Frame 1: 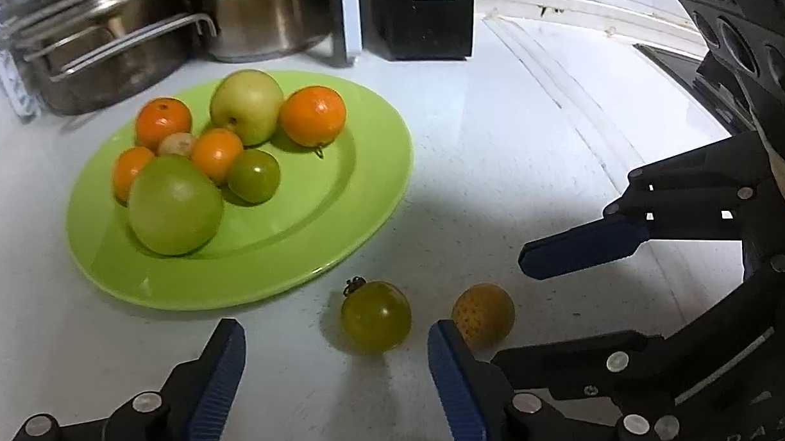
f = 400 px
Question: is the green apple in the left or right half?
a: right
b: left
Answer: b

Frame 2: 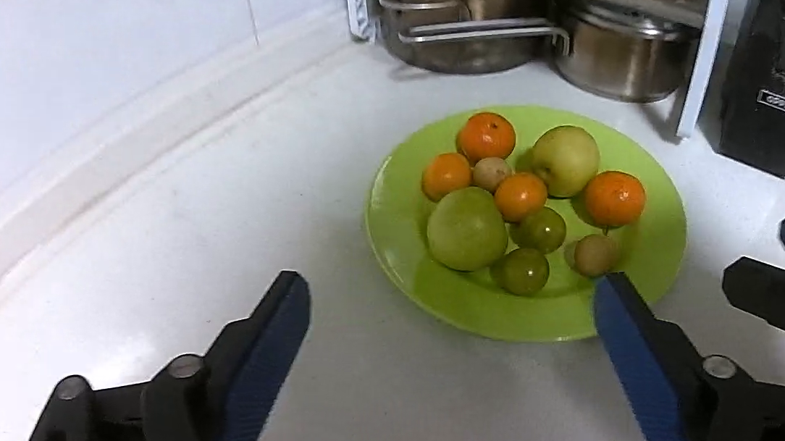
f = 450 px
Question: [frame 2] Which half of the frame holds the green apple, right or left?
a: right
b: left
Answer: a

